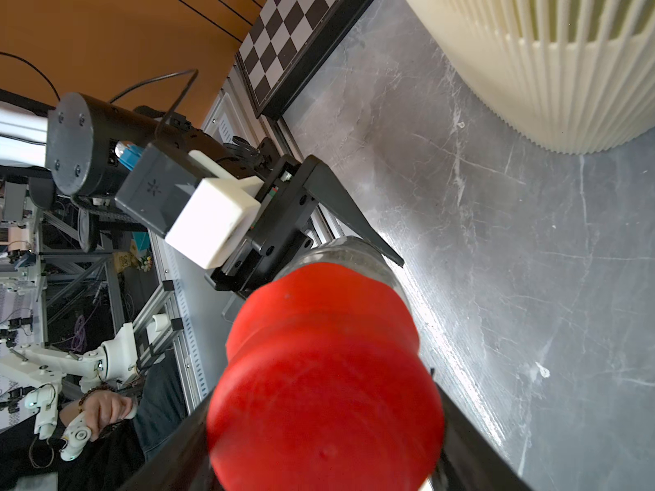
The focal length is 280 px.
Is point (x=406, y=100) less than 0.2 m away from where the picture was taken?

nope

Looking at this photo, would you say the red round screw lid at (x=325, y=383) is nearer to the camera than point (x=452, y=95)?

yep

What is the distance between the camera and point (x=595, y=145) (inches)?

roughly 8.8 in

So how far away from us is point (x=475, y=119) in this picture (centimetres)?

roughly 30.3 cm

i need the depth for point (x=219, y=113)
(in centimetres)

roughly 62.8 cm

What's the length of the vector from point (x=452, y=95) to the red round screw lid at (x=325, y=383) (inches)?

roughly 13.9 in

